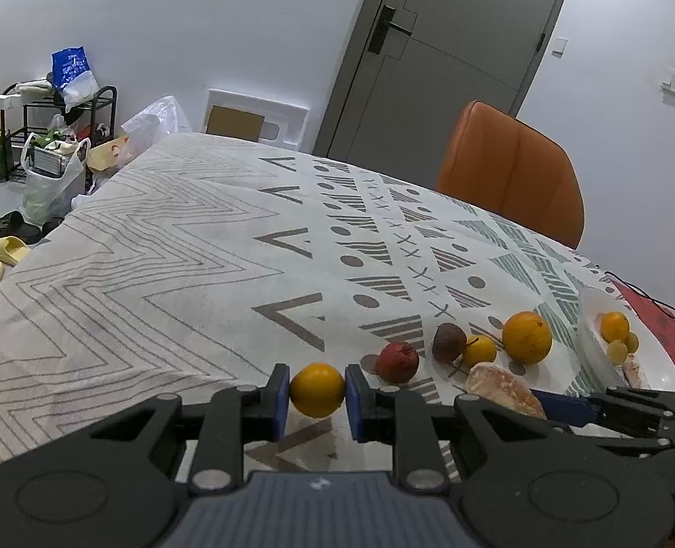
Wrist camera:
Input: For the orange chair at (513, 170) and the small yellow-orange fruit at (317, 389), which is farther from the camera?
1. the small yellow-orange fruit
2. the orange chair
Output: 2. the orange chair
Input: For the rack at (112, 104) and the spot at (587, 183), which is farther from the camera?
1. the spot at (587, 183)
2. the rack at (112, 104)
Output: 2. the rack at (112, 104)
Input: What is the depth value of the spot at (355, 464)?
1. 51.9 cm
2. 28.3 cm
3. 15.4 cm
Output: 3. 15.4 cm
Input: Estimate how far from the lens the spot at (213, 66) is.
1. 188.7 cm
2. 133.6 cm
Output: 2. 133.6 cm
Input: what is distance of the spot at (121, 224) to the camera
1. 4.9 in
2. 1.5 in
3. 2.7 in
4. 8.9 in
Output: 4. 8.9 in
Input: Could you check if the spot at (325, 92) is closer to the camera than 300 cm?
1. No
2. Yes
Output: 2. Yes
